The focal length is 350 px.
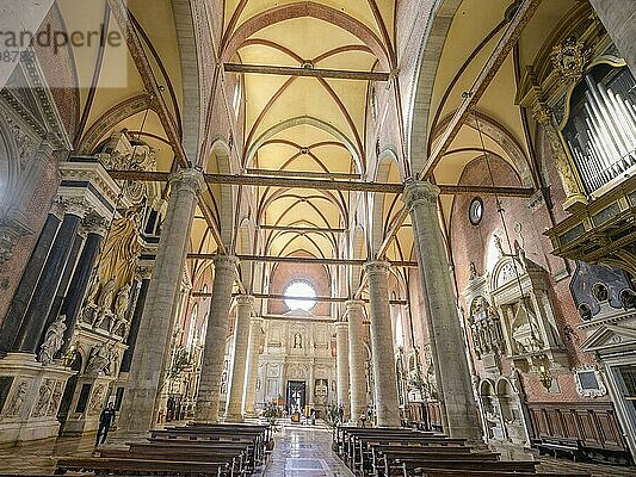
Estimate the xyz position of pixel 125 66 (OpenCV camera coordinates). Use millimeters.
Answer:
(-6441, -5774, 11457)

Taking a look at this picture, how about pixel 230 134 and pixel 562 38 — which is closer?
pixel 562 38

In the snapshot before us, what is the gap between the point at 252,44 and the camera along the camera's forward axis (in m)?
15.2

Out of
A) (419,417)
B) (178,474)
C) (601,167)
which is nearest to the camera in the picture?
(178,474)

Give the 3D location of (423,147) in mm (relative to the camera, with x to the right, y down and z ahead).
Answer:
(3169, -2767, 10702)

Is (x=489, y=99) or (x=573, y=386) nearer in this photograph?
(x=573, y=386)

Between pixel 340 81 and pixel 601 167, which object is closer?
pixel 601 167

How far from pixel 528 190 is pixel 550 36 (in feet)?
13.8

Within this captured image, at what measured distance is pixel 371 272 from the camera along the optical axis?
14953 millimetres

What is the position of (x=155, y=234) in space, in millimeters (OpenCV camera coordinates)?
(-7611, -197, 16074)

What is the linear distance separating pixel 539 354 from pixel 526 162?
19.1 ft

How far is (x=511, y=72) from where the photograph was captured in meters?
10.8

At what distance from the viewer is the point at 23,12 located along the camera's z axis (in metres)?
2.39

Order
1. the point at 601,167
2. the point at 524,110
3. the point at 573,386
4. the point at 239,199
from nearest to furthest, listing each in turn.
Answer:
the point at 601,167
the point at 573,386
the point at 524,110
the point at 239,199

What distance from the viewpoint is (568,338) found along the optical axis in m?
9.69

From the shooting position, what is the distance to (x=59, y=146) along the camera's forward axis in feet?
32.4

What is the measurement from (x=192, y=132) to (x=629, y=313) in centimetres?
1166

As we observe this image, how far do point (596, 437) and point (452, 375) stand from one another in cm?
430

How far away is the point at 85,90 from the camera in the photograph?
1047 centimetres

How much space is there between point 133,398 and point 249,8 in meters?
13.7

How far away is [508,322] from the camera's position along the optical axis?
12306 mm

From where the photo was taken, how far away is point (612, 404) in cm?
828

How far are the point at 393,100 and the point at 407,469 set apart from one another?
452 inches
